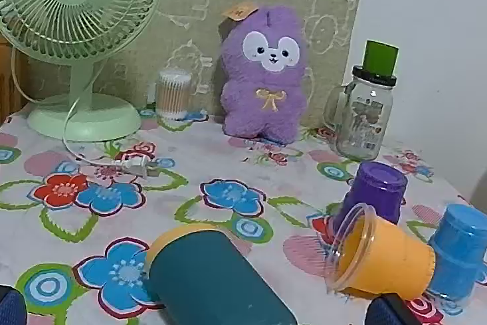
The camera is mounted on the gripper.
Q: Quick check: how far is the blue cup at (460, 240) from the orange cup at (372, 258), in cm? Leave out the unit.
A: 9.4
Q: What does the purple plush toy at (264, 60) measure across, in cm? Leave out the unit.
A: 11.9
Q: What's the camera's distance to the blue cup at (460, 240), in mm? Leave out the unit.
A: 301
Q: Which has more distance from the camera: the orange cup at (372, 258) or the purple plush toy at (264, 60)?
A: purple plush toy
